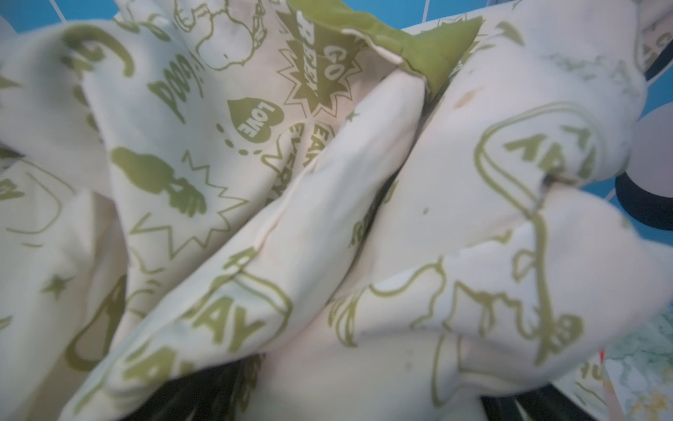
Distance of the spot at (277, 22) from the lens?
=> ~11.2 cm
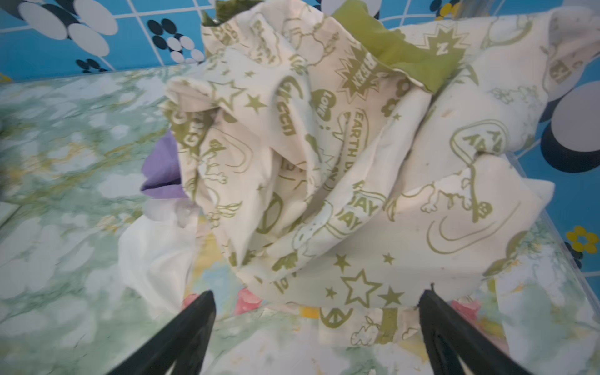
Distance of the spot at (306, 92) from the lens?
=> ~14.1 cm
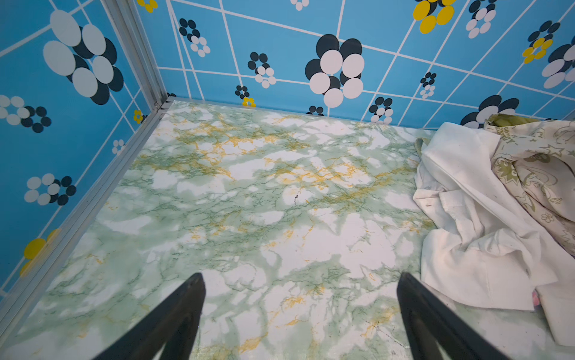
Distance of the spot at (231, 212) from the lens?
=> ~35.2 cm
